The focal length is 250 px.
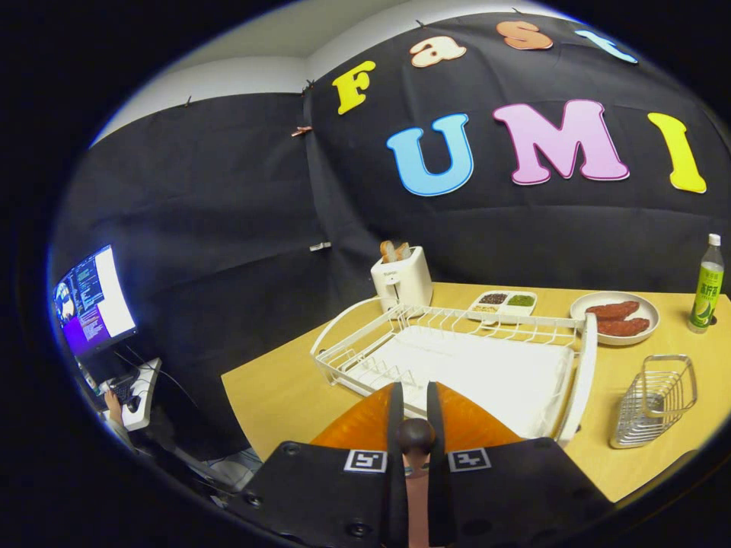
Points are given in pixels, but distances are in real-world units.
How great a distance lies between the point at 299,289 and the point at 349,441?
107.2 cm

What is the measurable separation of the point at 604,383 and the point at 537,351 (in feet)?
0.48

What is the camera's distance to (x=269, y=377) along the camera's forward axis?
1.696 ft

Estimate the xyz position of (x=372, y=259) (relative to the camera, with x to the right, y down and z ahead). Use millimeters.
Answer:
(30, -73, 1071)

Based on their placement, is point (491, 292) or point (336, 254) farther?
point (336, 254)

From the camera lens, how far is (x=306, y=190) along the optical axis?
3.685 feet

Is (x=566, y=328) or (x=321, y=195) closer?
(x=566, y=328)

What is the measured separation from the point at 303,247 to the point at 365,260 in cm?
29.9

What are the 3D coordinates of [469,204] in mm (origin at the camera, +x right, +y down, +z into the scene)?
(314, -255, 702)

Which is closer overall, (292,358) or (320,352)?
(320,352)

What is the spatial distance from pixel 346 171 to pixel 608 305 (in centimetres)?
107.6

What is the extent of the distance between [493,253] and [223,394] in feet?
4.11

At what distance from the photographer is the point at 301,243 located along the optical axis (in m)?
1.11

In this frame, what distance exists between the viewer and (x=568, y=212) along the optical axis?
1.625ft

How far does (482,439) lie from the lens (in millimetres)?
69

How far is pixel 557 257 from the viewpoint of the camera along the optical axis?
559mm

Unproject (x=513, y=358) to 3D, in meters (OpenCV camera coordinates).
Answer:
(0.242, 0.163, 0.341)

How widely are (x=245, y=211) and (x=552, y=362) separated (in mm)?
1152

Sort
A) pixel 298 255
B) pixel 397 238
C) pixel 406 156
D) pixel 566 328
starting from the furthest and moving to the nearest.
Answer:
1. pixel 298 255
2. pixel 397 238
3. pixel 406 156
4. pixel 566 328

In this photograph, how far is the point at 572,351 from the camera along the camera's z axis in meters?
0.28

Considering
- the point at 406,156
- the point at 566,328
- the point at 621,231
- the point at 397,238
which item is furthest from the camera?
the point at 397,238

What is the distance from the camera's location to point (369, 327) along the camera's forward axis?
52.0 centimetres

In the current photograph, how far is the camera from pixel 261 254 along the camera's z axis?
1010 millimetres
